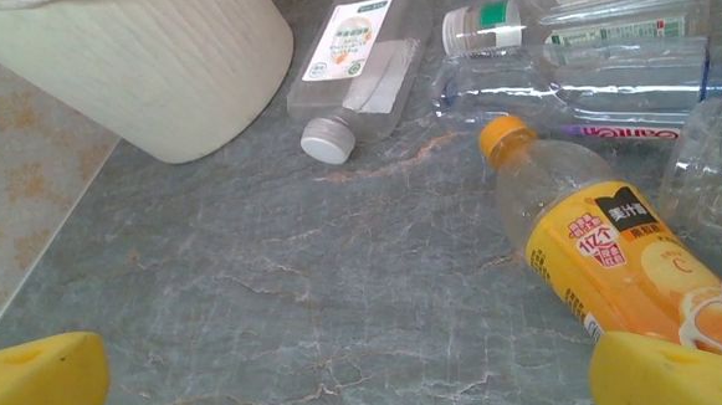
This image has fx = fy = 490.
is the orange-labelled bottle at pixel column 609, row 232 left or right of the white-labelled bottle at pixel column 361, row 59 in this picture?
Right

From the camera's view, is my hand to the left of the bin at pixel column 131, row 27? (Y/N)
N

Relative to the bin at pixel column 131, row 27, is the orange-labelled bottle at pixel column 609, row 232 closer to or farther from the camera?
Closer

